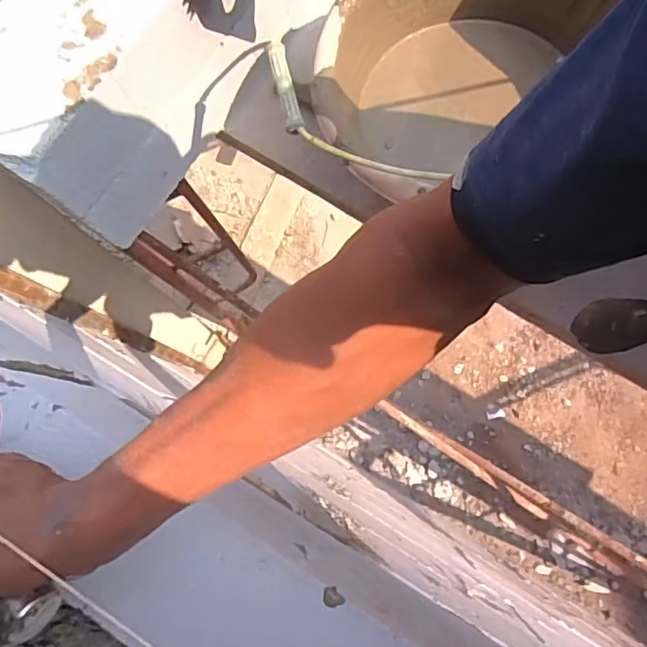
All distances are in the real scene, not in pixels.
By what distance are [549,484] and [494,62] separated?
1671mm

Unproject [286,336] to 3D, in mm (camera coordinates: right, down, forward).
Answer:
(-17, 6, 286)

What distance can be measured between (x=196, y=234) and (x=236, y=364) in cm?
191.9

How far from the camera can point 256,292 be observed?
2.088m

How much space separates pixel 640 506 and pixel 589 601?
1.125 feet

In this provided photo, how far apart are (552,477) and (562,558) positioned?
0.252 m

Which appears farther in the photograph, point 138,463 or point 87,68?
point 87,68

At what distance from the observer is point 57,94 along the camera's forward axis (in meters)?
0.473

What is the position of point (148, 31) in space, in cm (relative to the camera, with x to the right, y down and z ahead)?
(-15.0, -25.4, 48.6)

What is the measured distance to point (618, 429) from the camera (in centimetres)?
192.3

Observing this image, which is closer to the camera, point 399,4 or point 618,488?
point 399,4

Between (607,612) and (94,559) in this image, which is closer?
(94,559)

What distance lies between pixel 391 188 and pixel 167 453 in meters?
0.261

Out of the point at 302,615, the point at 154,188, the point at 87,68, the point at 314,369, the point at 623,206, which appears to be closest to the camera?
the point at 623,206

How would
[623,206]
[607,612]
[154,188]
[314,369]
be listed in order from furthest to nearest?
[607,612] > [154,188] > [314,369] > [623,206]

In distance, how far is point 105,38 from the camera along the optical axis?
0.480 m

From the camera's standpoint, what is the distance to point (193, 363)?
5.624 feet

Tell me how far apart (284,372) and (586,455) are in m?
1.925

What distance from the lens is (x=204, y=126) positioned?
0.644 m

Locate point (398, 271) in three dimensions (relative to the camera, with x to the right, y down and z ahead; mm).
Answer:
(37, -26, 273)

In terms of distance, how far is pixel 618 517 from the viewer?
1859 mm

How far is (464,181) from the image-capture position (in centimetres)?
24.5

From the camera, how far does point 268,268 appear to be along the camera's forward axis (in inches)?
84.64
